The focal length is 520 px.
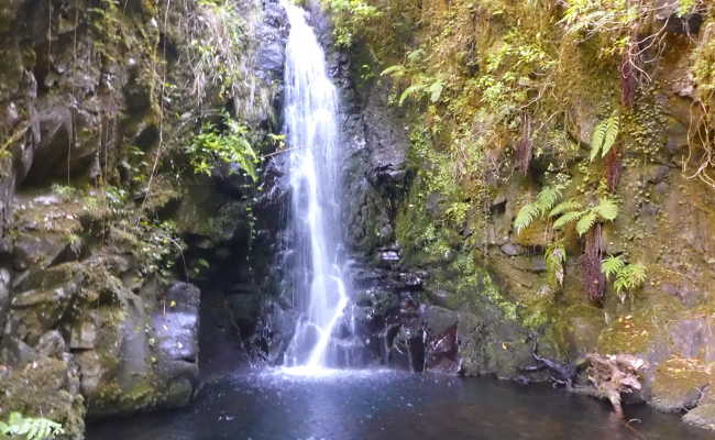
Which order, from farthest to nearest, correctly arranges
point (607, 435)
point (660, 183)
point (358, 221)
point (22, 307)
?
point (358, 221) → point (660, 183) → point (607, 435) → point (22, 307)

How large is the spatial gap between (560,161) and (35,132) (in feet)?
22.4

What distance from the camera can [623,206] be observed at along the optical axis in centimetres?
725

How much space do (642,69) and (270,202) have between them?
617cm

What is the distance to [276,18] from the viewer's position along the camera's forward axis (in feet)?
36.4

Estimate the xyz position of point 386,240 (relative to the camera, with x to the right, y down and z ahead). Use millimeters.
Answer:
(559, 390, 9977)

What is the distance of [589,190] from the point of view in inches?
299

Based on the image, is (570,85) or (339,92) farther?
(339,92)

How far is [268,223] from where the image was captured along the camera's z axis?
935 centimetres

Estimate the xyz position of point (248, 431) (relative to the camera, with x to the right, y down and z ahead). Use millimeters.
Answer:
(-1177, 2277, 5594)

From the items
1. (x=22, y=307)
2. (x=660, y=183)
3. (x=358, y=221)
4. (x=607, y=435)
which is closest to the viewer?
(x=22, y=307)

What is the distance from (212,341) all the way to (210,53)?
14.7 ft

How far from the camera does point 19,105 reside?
4441 mm

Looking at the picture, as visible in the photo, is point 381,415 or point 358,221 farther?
point 358,221

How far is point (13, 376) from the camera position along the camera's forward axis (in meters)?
4.19

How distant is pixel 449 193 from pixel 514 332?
2.73 meters

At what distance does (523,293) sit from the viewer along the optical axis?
8297 millimetres

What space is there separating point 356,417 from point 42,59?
4940 millimetres

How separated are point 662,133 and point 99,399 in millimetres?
7625

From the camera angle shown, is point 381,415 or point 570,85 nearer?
point 381,415

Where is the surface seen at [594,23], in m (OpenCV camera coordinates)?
(3.18, -2.63, 6.98)

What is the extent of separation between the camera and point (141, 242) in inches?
247

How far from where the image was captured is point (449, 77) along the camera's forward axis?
967cm
